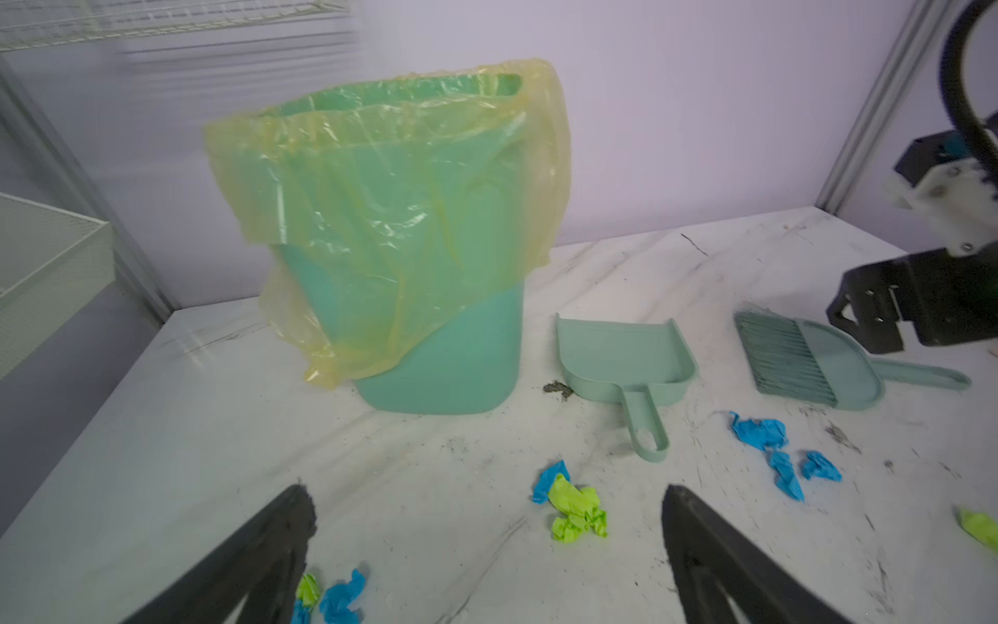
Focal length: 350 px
Express the blue-and-lime wad's location in a fingertip-centered frame whose axes match the camera (x forward, y right, z up). Units: mm.
=> 190, 68, -101
From the spot where the gripper fingertips meet, where is the dustpan? I want three numbers in mm, along the camera axes x forward, y right, z up.
=> 310, 152, -9
